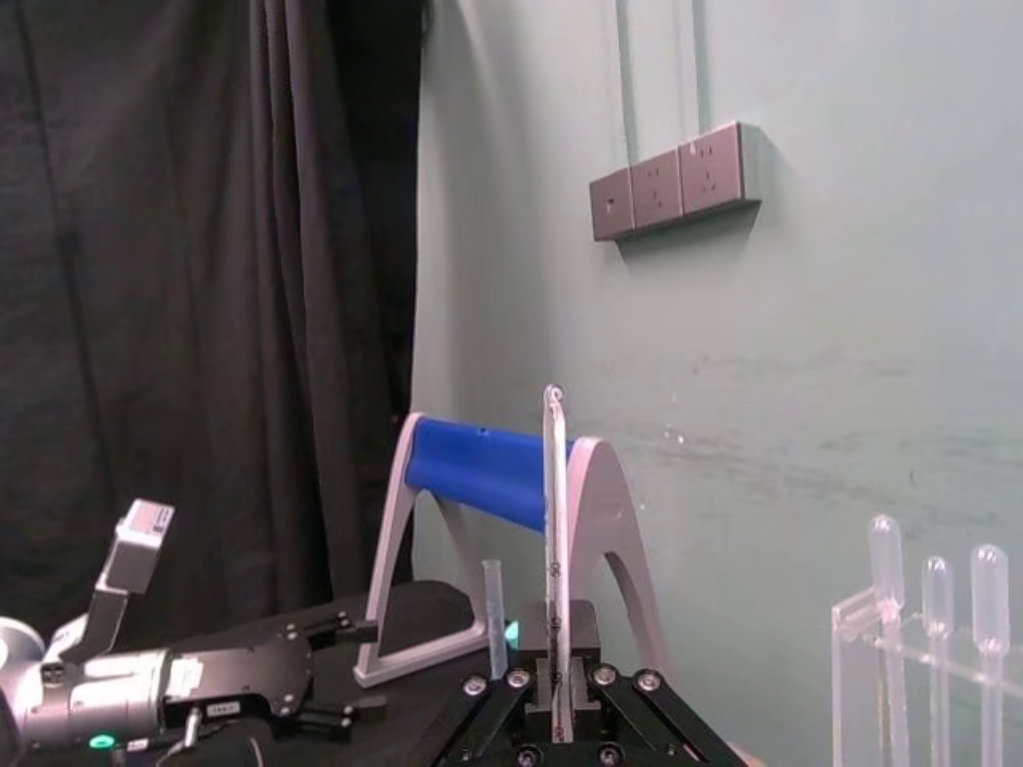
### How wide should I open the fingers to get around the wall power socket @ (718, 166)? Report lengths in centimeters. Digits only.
8.9

